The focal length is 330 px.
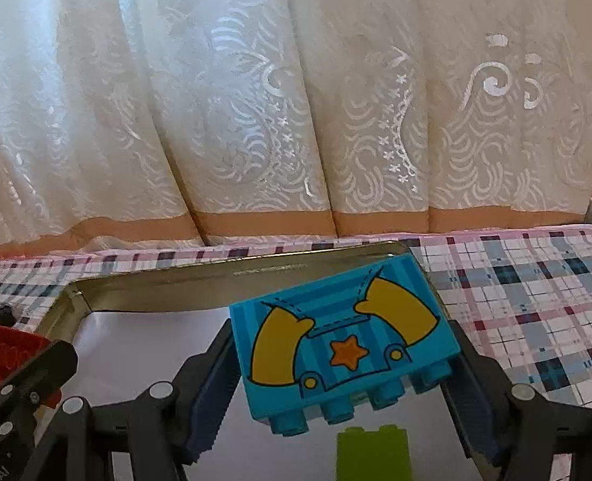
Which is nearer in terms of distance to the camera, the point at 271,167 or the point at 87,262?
the point at 271,167

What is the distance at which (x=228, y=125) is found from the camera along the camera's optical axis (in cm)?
28.1

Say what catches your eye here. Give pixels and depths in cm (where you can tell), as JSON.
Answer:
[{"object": "red brick", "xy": [12, 349]}, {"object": "green brick", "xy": [374, 472], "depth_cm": 10.9}, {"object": "blue brick", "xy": [342, 349], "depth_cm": 8.9}]

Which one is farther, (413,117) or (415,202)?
(415,202)

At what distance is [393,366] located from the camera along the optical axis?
0.271 feet

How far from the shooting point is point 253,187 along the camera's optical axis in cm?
31.8

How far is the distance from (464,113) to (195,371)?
10.60 inches

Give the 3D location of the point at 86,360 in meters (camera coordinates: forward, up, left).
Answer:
(0.218, -0.096, 0.176)

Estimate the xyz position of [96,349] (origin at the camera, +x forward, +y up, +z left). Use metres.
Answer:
(0.227, -0.089, 0.168)

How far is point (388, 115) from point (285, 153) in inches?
3.81

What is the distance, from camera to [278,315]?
0.323 feet

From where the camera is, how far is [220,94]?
263mm

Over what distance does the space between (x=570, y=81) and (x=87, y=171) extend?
1.735 feet

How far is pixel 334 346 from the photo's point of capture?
9.0cm

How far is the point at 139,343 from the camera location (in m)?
0.231

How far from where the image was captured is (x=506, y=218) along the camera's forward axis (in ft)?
0.951

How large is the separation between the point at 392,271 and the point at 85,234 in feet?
1.485

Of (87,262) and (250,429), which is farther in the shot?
(87,262)
